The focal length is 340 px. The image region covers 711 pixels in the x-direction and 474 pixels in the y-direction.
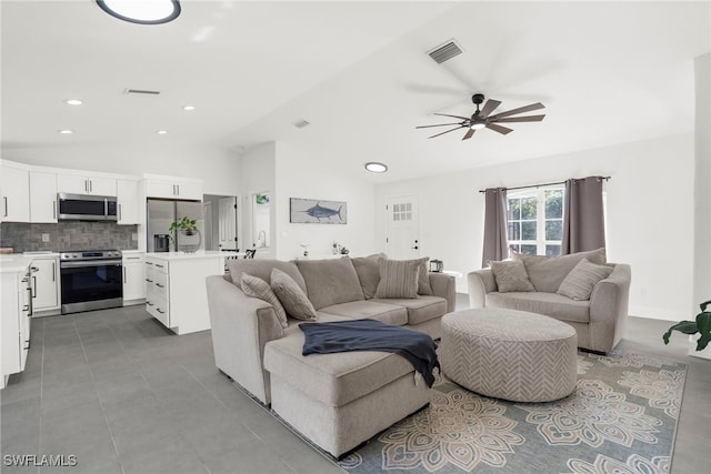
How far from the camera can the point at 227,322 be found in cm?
249

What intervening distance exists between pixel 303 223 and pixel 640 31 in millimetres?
5358

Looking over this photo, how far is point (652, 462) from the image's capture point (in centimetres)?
169

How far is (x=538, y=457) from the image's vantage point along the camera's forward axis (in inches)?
67.6

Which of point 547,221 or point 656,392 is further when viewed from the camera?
point 547,221

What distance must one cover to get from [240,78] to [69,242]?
4.18 meters

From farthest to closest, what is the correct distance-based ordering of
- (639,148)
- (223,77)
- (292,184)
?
(292,184) > (639,148) > (223,77)

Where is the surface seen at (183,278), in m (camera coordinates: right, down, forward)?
(-2.00, 0.48, 4.00)

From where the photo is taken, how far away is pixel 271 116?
5.43 metres

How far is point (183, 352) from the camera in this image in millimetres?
3316

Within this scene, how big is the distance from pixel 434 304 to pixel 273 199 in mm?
3987

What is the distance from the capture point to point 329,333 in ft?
7.21

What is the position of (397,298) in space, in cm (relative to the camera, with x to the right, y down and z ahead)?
(43, 63, 356)

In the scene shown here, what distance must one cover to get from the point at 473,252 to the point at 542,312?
2.97 meters

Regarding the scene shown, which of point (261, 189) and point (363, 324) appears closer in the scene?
point (363, 324)

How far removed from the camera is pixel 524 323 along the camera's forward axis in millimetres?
2570

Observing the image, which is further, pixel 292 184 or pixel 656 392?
pixel 292 184

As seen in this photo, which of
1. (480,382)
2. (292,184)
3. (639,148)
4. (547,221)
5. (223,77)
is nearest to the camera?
(480,382)

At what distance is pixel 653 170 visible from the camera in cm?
457

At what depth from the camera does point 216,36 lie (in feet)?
8.98

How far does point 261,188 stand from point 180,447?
5.45 meters

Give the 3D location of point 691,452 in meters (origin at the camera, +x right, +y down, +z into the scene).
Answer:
(1.74, 1.11, 1.78)

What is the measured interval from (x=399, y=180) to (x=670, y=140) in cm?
448
